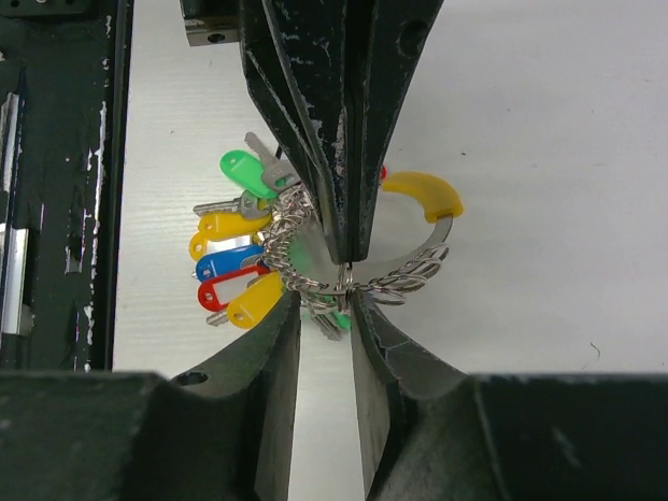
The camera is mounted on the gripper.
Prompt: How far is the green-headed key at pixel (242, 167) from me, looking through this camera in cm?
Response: 27.1 centimeters.

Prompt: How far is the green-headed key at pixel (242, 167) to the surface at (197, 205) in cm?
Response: 4.2 centimeters.

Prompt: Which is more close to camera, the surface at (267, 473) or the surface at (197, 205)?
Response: The surface at (267, 473).

